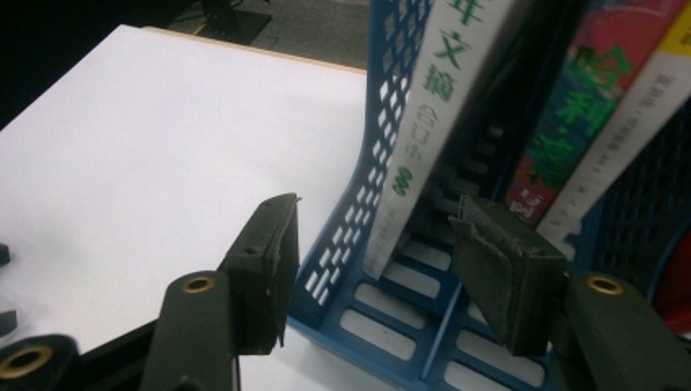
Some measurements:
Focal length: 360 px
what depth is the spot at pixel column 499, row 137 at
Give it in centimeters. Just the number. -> 33.0
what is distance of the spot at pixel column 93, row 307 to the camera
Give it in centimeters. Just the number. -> 31.2
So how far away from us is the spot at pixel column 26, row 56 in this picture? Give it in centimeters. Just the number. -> 106.5
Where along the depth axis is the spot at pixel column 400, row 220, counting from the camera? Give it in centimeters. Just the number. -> 17.5
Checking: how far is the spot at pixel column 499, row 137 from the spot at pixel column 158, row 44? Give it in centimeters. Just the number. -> 47.7
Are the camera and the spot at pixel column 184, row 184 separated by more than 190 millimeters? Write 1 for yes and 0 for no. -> 1
